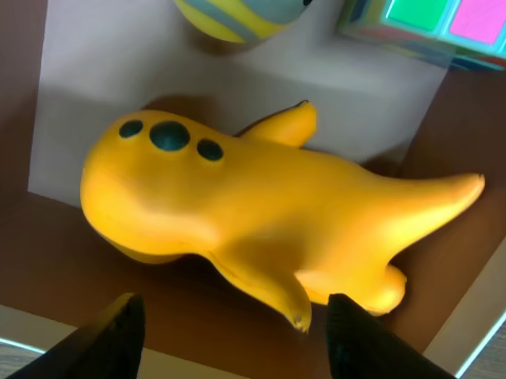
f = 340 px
Along where the gripper points, the separation between its tips and the colourful puzzle cube is 4 cm.
The straight-line distance between the gripper tips and the rounded yellow toy located at 300,222 is 4 cm.
Taken left-right from the claw, the colourful puzzle cube is located 7 cm to the right.
